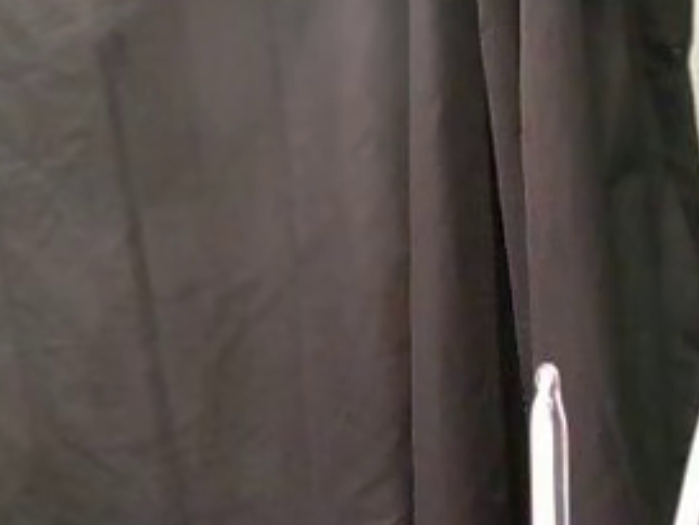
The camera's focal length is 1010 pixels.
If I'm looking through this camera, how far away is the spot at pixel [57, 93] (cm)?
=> About 126.2 centimeters from the camera.
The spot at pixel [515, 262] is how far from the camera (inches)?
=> The depth is 37.2 inches.
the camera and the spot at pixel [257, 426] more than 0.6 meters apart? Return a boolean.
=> True
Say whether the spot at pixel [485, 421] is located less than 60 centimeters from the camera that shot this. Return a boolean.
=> False
